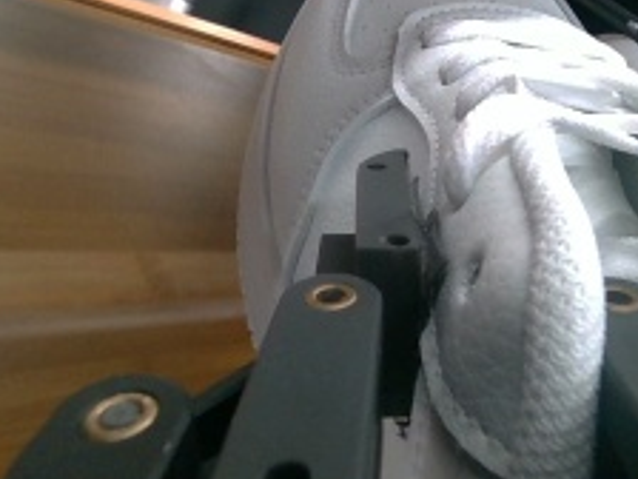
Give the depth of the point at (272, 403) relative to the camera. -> 6.1 centimetres
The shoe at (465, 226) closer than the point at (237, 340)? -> yes
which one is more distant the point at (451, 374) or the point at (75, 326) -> the point at (75, 326)
